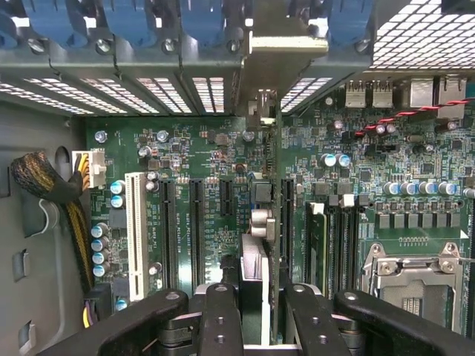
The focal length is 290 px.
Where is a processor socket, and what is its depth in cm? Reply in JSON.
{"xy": [423, 285], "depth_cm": 21.2}
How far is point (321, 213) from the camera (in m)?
0.19
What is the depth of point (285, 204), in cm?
20.0
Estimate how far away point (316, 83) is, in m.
0.12
